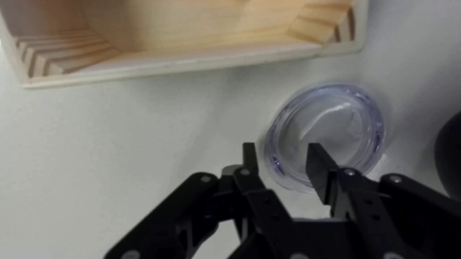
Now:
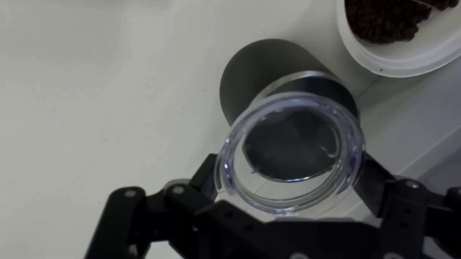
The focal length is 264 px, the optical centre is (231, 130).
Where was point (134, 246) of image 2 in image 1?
on the gripper
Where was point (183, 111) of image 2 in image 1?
hidden
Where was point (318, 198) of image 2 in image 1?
moved
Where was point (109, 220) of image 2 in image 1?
on the gripper
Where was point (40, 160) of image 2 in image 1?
out of view
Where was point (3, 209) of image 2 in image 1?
out of view
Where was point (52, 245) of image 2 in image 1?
out of view
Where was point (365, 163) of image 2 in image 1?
on the gripper
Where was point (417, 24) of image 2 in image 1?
out of view
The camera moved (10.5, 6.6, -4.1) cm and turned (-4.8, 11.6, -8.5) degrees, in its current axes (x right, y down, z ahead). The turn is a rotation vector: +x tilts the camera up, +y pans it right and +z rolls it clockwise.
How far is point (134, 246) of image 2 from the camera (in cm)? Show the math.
In image 1: it moves with the camera, so can't triangulate
Depth ≈ 8.3 cm
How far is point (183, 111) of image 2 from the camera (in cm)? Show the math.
In image 1: hidden, so can't triangulate
Depth ≈ 27.2 cm
